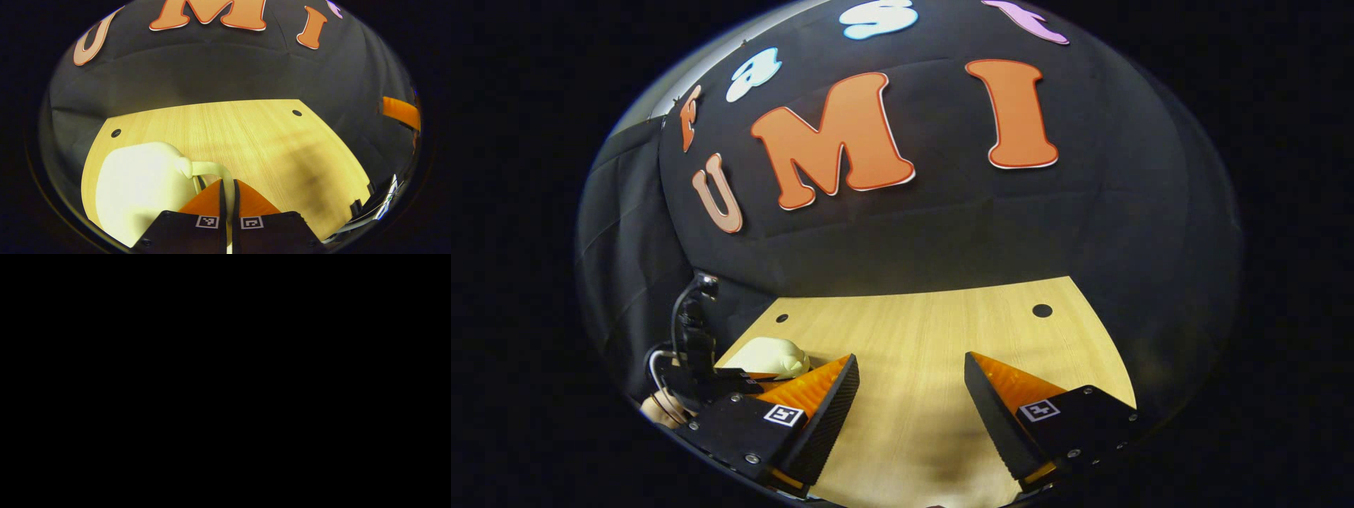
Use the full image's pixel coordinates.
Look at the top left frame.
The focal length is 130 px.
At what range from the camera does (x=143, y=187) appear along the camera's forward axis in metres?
0.108

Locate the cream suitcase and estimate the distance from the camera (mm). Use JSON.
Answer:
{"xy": [140, 181], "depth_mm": 113}

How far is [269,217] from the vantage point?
5.8cm

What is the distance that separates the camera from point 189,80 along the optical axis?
1.313 feet

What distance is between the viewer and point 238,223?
0.060m

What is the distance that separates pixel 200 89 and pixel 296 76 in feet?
1.411

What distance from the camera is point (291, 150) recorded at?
1.018ft

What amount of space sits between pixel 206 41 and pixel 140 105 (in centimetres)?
38.9

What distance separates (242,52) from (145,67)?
33.7cm

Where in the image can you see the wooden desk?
(254,140)

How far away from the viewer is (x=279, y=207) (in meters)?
0.187

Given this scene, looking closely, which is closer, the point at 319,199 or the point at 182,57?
the point at 319,199

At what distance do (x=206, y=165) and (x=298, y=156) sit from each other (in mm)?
270

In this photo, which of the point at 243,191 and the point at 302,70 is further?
the point at 302,70

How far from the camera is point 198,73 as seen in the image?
0.381 metres

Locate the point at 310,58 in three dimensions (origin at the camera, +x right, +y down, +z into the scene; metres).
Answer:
(0.382, -0.361, 0.399)

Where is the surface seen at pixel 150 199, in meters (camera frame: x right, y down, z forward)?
(-0.084, 0.090, 0.099)

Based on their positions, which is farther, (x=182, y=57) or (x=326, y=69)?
(x=326, y=69)

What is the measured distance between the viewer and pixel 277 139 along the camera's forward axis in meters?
0.340
